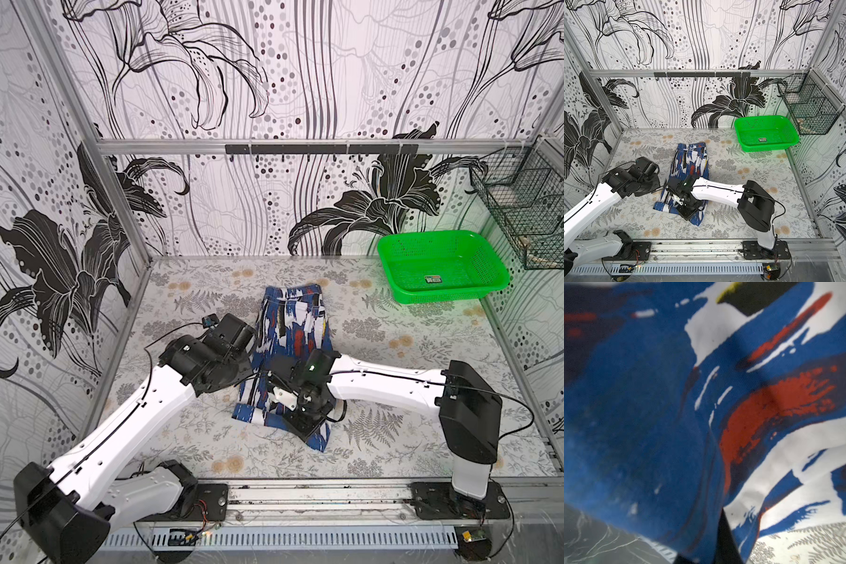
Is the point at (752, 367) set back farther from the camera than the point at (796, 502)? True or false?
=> False.
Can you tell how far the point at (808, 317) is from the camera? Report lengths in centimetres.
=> I'd estimate 8.6 cm.
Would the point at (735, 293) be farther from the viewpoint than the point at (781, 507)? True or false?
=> False.
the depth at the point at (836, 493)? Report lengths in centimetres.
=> Around 14.1 cm.
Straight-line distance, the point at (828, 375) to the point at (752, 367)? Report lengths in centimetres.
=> Best guess: 4.6 cm.
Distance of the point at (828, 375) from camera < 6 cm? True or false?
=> False.
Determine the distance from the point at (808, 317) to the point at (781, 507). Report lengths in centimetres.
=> 15.4 cm
